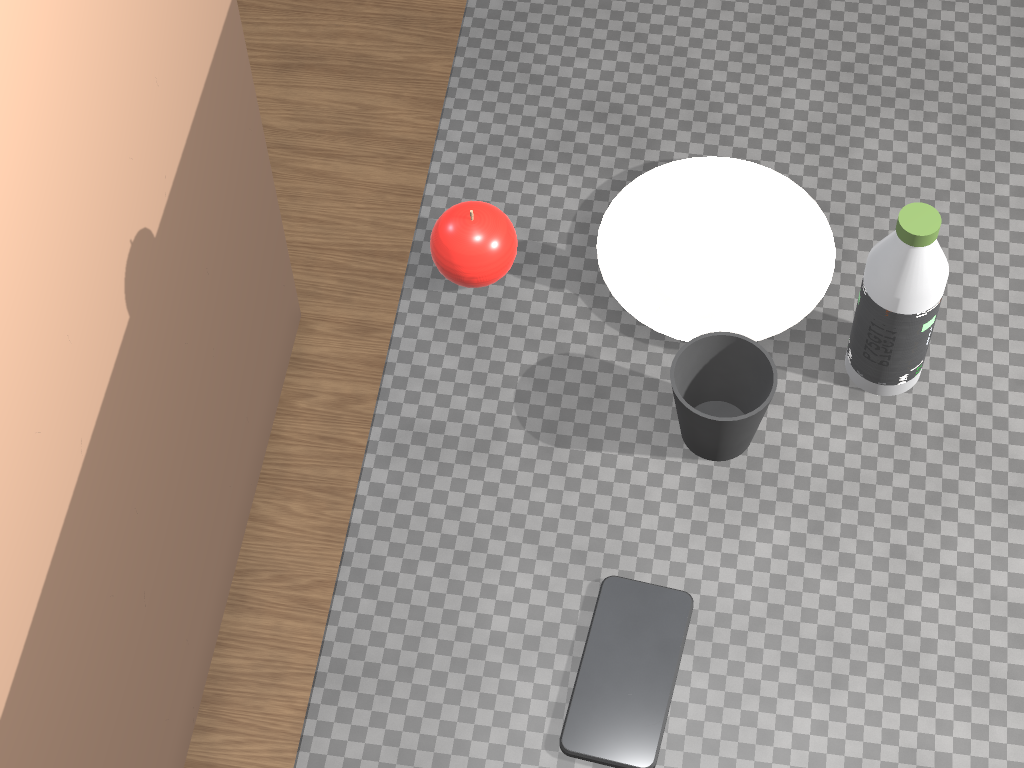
the bottle at <898, 304> ↔ point <378, 13> distance: 1.5 meters
the plate at <716, 249> ↔ the phone at <627, 674> distance: 0.4 meters
point <801, 385> ↔ point <140, 163> distance: 0.6 meters
the cup at <721, 390> ↔ point <626, 189> distance: 0.2 meters
point <885, 317> ↔ point <450, 207> distance: 0.4 meters
the plate at <716, 249> compared to the phone at <627, 674>, nearer: the phone
